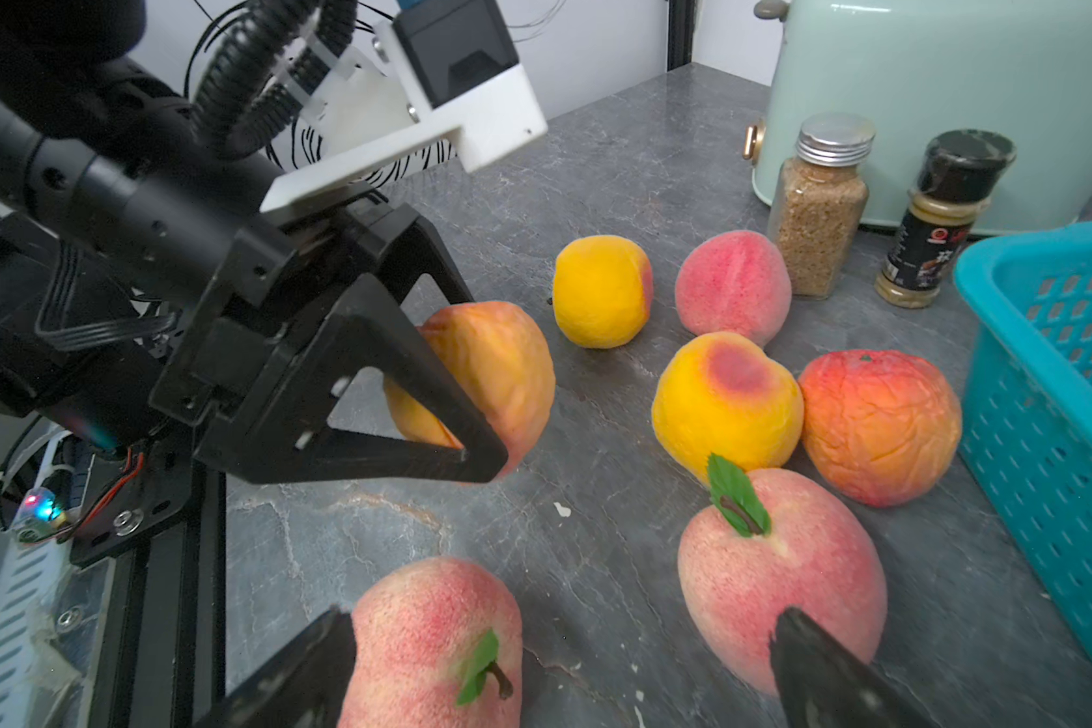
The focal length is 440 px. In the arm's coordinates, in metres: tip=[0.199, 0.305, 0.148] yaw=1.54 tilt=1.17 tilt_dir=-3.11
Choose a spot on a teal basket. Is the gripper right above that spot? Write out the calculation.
Teal basket: at (1077, 493)
Spot straight below the gripper: (611, 662)
Error right in the picture ≈ 0.187 m
Error up in the picture ≈ 0.045 m
Picture right, in the arm's axes = (cos(yaw), sin(yaw)) = (cos(1.54), sin(1.54)) = (0.031, 1.000)
Picture up, in the arm's axes = (-sin(yaw), cos(yaw)) = (-1.000, 0.031)
Move = error right × picture right + error up × picture up = 0.187 × (0.031, 1.000) + 0.045 × (-1.000, 0.031) = (-0.039, 0.188) m
Target = tip + move = (0.199, 0.305) + (-0.039, 0.188) = (0.160, 0.493) m
Length of the move = √((-0.039)² + 0.188²) = 0.192 m
Lined up (within 0.02 m)? 0.192 ≥ 0.02, so no
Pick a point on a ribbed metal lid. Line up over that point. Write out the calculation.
Ribbed metal lid: at (838, 135)
Spot straight below the gripper: (611, 662)
Error right in the picture ≈ 0.160 m
Error up in the picture ≈ 0.238 m
Picture right, in the arm's axes = (cos(yaw), sin(yaw)) = (cos(1.54), sin(1.54)) = (0.031, 1.000)
Picture up, in the arm's axes = (-sin(yaw), cos(yaw)) = (-1.000, 0.031)
Move = error right × picture right + error up × picture up = 0.160 × (0.031, 1.000) + 0.238 × (-1.000, 0.031) = (-0.233, 0.167) m
Target = tip + move = (0.199, 0.305) + (-0.233, 0.167) = (-0.034, 0.472) m
Length of the move = √((-0.233)² + 0.167²) = 0.287 m
Lined up already (within 0.02 m)? 0.287 ≥ 0.02, so no
